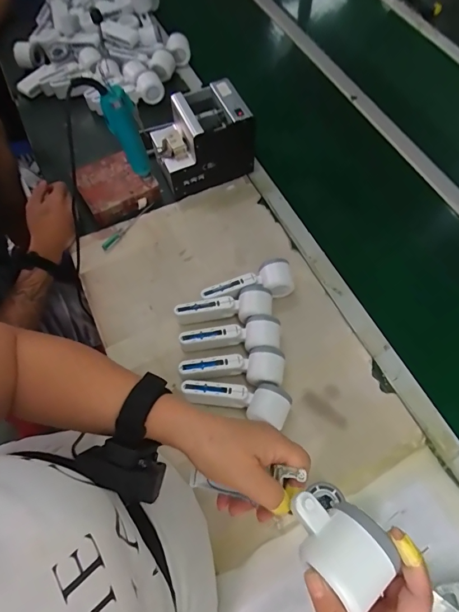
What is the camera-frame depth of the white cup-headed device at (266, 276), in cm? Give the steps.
Edge pixels: (202, 290), (294, 289)
Actual size across the line of sight ~ 16.5 cm
Size in the image = sqrt((294 - 202)**2 + (290 - 289)**2) = 92 px
Focal length ~ 390 px
Depth = focal length * actual size / size in the image = 390 * 16.5 / 92 = 69.9 cm
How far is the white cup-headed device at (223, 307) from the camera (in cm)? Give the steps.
Edge pixels: (179, 322), (272, 297)
Actual size across the line of sight ~ 16.9 cm
Size in the image = sqrt((272 - 179)**2 + (322 - 297)**2) = 96 px
Depth = focal length * actual size / size in the image = 390 * 16.9 / 96 = 68.7 cm
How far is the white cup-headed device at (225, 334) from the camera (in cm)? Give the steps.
Edge pixels: (179, 340), (280, 330)
Actual size across the line of sight ~ 17.4 cm
Size in the image = sqrt((280 - 179)**2 + (340 - 330)**2) = 101 px
Depth = focal length * actual size / size in the image = 390 * 17.4 / 101 = 67.2 cm
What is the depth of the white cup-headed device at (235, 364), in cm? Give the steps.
Edge pixels: (178, 370), (285, 364)
Actual size across the line of sight ~ 17.6 cm
Size in the image = sqrt((285 - 178)**2 + (370 - 364)**2) = 107 px
Depth = focal length * actual size / size in the image = 390 * 17.6 / 107 = 64.1 cm
